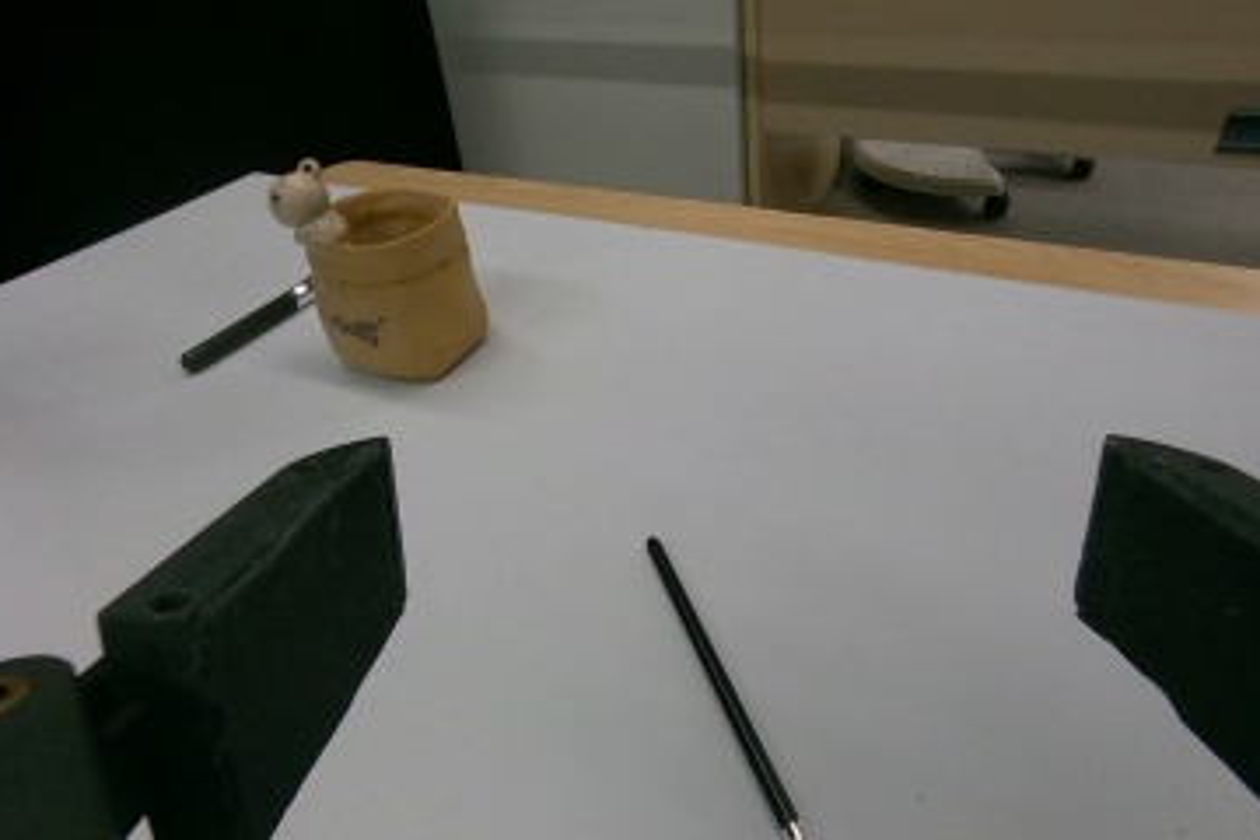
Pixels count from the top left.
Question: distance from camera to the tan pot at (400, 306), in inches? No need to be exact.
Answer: 14 inches.

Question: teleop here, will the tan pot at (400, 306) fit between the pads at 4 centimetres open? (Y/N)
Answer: N.

